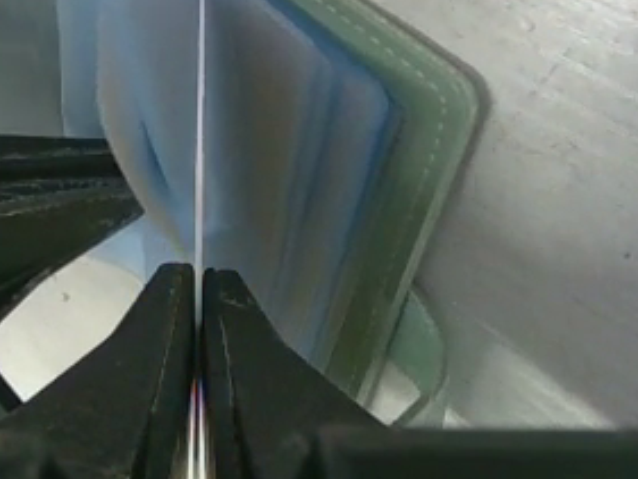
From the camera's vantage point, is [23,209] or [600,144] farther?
[23,209]

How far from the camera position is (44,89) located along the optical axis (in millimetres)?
183

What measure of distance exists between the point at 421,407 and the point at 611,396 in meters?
0.039

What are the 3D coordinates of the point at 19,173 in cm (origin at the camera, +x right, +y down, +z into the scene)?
(-5.7, -1.3, 16.5)

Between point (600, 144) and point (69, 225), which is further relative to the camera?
point (69, 225)

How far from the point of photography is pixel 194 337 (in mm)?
126

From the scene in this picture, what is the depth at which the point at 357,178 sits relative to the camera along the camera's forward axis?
14.5cm

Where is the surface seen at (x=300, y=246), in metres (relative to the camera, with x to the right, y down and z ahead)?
(-0.004, 0.001, 0.163)

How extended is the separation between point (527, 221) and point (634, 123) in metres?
0.024

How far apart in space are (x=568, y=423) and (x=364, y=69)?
0.204 ft

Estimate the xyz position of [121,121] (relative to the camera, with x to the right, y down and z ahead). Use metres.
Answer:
(-0.037, -0.022, 0.165)

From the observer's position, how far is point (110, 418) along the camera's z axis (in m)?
0.082

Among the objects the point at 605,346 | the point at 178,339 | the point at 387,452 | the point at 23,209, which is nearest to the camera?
the point at 387,452

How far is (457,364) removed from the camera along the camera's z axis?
0.511ft

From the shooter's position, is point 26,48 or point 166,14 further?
point 26,48

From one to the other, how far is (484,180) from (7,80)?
10.8 centimetres

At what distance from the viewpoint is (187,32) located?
0.487ft

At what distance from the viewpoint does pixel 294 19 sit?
0.141 meters

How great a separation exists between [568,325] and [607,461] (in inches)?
3.97

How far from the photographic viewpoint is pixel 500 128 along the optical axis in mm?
124

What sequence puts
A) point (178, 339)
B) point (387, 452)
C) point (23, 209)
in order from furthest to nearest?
point (23, 209) → point (178, 339) → point (387, 452)

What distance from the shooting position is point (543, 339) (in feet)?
0.453

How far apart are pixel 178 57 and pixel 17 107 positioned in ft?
0.180
